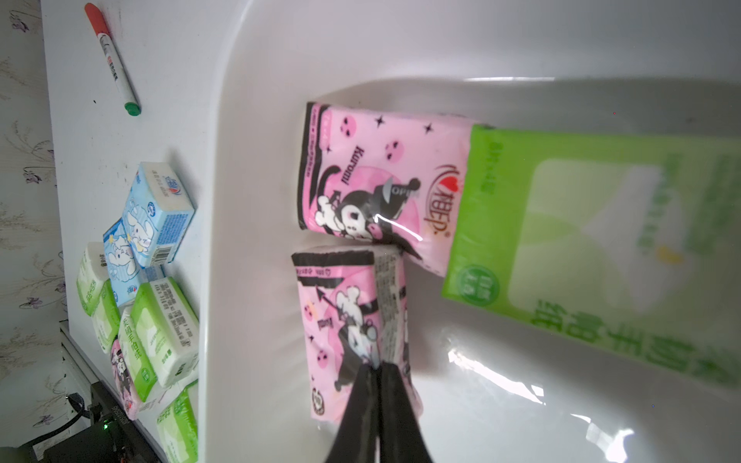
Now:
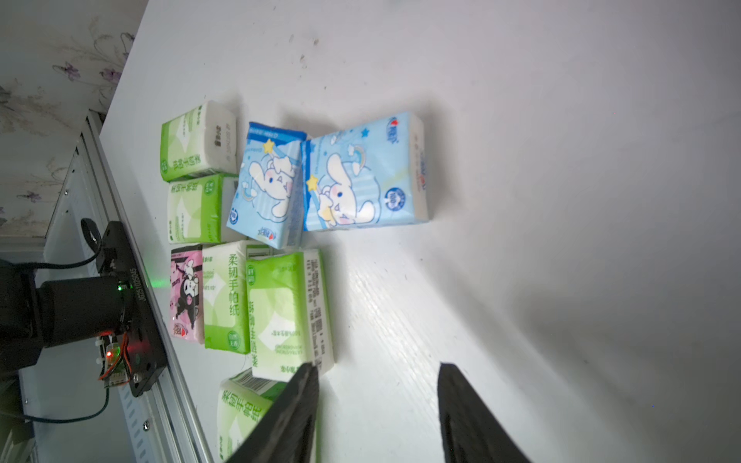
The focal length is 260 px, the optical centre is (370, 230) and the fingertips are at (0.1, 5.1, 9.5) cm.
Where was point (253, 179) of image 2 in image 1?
[112, 264]
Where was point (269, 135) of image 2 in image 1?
[109, 232]
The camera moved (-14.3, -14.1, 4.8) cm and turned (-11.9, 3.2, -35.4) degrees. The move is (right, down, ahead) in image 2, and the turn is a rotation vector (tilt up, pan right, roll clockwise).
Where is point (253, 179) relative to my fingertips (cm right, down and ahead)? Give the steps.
Same point in image 1: (112, 264)
Lens distortion: small
With the camera's turn undone = (112, 264) rotated by (11.9, -3.2, 35.4) degrees = (114, 34)
Parallax in y = 34 - 179 = -145 px
Pixels from centre = 34 - 230 = -196 px
Depth = (focal length * move down - pixels from centre * move ahead) / parallax = (260 * (-14.1) - (-196) * 4.8) / (-145) = (-3666 - (-940.8)) / (-145) = -2725.2 / (-145) = 18.8 cm
Right of the camera ≈ -8.5 cm
Down from the camera ≈ -3.4 cm
Offset = (right, down, depth) - fingertips = (-8.5, -3.4, 18.8) - (0.1, 5.1, 9.5) = (-8.6, -8.5, 9.3) cm
If I closed now, would that point be between the fingertips? no
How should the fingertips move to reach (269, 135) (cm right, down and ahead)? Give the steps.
Same point in image 1: (109, 232)
Lens distortion: small
With the camera's turn undone = (109, 232) rotated by (11.9, -3.2, 35.4) degrees = (126, -3)
Parallax in x = 126 - 269 = -143 px
Pixels from centre = 126 - 370 = -244 px
Depth = (focal length * move right - pixels from centre * move ahead) / parallax = (260 * (-14.3) - (-244) * 4.8) / (-143) = (-3718 - (-1171.2)) / (-143) = -2546.8 / (-143) = 17.8 cm
Right of the camera ≈ -6.9 cm
Down from the camera ≈ -6.1 cm
Offset = (right, down, depth) - fingertips = (-6.9, -6.1, 17.8) - (0.1, 5.1, 9.5) = (-7.0, -11.2, 8.3) cm
If I closed now, would that point be between the fingertips? no
